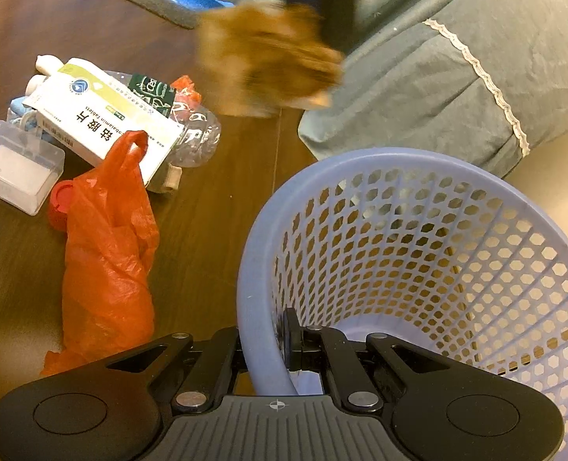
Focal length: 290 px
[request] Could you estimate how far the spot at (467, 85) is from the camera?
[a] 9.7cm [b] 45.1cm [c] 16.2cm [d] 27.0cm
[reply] b
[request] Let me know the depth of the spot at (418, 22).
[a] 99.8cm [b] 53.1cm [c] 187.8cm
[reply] b
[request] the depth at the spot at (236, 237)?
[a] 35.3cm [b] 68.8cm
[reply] a
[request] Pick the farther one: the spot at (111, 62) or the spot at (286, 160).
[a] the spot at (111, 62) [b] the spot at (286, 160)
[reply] b
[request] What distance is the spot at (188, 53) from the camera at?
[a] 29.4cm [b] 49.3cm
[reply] b
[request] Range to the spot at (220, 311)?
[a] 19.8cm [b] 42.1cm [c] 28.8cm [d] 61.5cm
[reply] c
